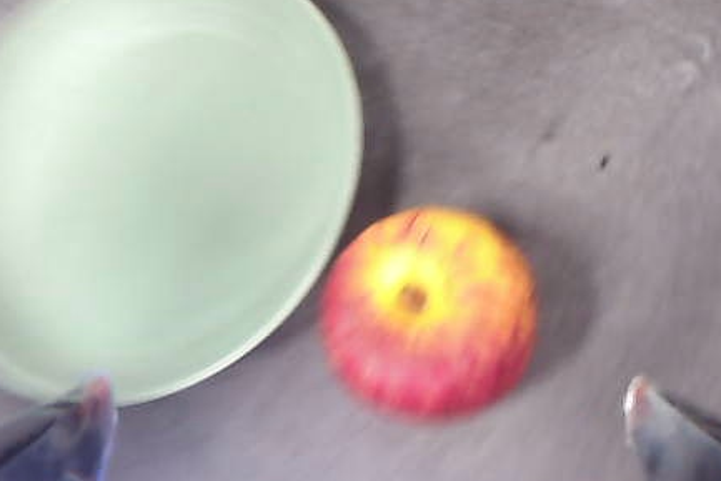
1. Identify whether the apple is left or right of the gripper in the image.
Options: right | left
right
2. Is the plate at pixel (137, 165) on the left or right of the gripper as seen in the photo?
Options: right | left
left
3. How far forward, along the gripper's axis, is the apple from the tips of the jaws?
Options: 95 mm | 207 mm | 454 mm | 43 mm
95 mm
